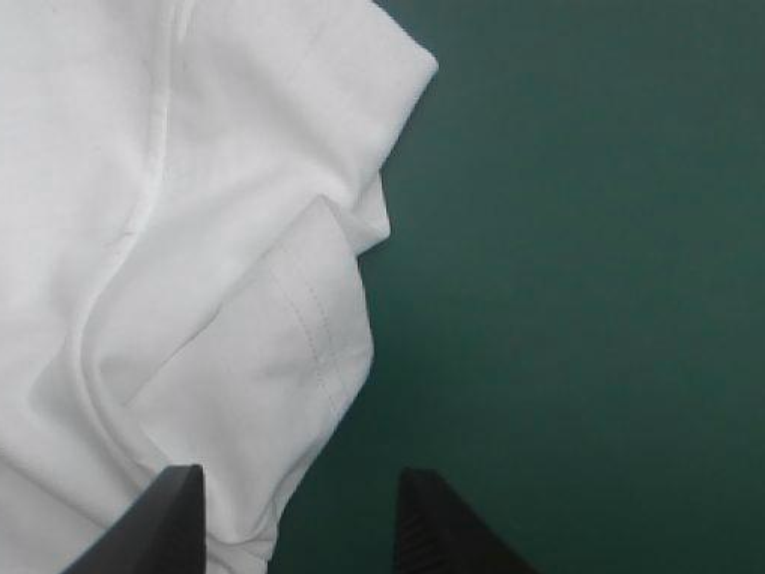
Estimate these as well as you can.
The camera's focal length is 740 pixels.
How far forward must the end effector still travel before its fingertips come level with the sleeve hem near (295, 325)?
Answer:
approx. 3.5 inches
